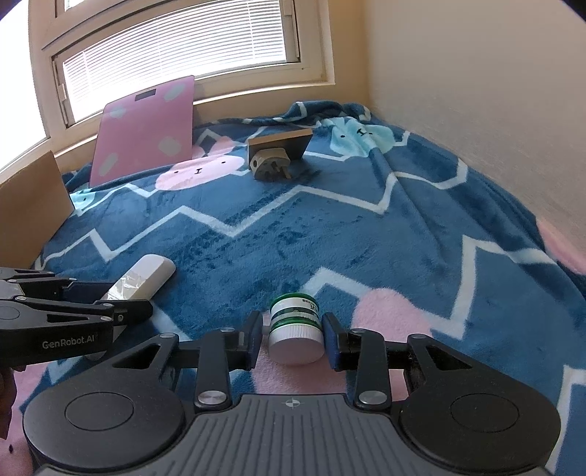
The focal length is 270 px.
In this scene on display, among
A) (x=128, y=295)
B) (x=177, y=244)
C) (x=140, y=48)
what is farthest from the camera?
(x=140, y=48)

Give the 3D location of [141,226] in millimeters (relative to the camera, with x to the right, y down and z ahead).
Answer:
(-189, -34, 306)

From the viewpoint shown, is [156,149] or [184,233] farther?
[156,149]

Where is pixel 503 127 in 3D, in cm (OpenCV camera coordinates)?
(23.5, -14.0, 21.2)

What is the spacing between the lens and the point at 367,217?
264 millimetres

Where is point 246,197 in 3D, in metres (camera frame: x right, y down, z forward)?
(-0.055, -0.067, 0.323)

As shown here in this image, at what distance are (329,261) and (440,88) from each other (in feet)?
1.030

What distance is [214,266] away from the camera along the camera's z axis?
0.230 m

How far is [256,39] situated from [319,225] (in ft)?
1.922

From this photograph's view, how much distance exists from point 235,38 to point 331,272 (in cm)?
65.6

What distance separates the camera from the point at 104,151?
48.4 centimetres

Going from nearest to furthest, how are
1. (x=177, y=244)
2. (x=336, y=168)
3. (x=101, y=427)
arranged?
(x=101, y=427) → (x=177, y=244) → (x=336, y=168)

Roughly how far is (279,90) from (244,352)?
1.942ft

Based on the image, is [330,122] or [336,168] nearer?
[336,168]

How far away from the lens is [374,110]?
20.97 inches

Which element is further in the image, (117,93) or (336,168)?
(117,93)

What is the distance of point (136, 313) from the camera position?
0.174m

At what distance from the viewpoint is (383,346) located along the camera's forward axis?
8.2 centimetres

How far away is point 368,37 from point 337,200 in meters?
0.452

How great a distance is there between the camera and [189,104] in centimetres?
50.3

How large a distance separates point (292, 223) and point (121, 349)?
19.2cm

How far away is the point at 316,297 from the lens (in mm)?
193

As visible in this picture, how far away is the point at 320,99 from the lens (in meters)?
0.550
